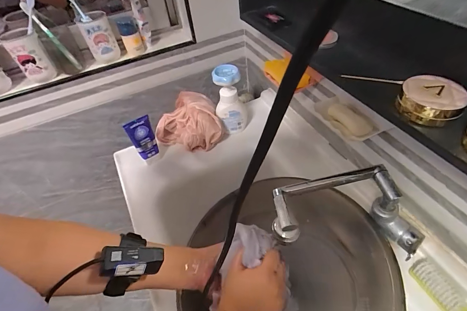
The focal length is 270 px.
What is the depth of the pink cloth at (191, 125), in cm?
72.7
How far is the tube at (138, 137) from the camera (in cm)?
65.7
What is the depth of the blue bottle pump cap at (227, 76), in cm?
67.0
